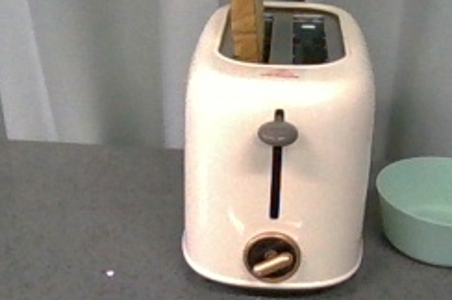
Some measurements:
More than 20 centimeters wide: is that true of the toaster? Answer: No
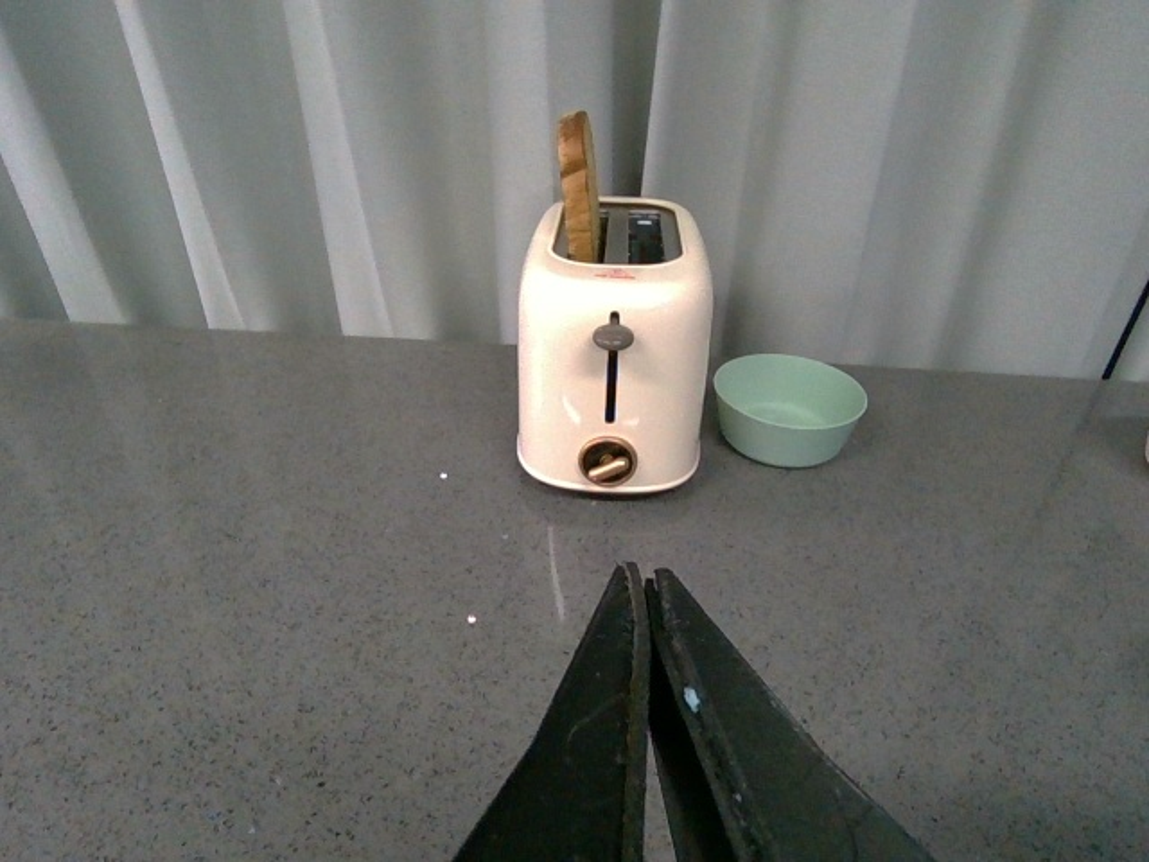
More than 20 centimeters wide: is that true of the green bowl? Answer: No
